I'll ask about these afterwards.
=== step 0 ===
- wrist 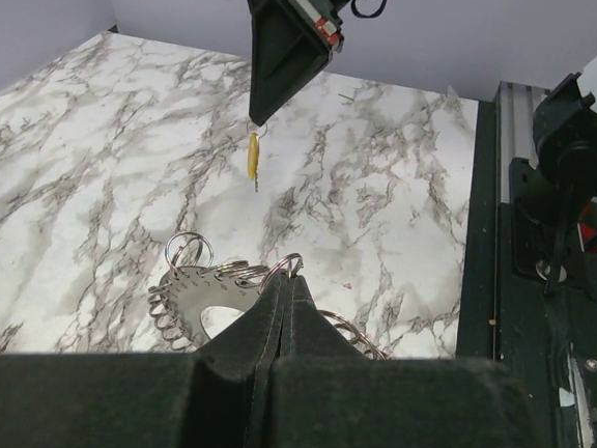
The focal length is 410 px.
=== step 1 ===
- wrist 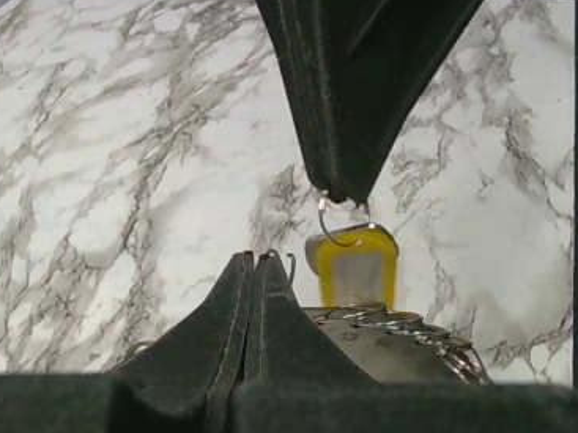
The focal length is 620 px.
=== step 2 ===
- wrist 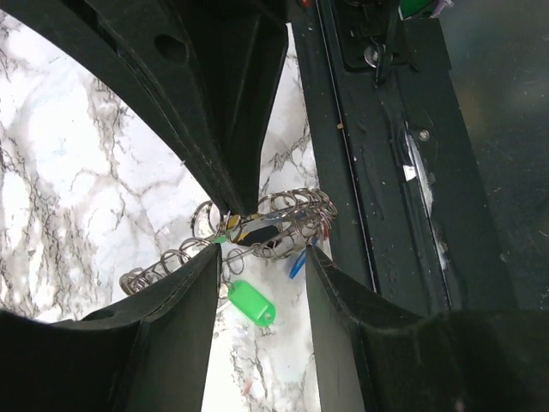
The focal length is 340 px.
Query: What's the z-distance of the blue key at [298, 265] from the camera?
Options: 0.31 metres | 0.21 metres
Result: 0.31 metres
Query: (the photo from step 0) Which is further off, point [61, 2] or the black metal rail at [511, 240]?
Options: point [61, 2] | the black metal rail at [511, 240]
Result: point [61, 2]
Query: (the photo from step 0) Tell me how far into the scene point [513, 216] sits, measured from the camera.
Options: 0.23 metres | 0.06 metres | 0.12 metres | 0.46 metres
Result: 0.46 metres
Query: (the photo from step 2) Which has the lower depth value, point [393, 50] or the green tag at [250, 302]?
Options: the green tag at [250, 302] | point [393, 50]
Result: the green tag at [250, 302]
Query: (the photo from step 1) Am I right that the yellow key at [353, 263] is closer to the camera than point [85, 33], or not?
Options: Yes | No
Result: Yes
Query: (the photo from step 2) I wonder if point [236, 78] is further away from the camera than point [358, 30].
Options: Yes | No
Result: No
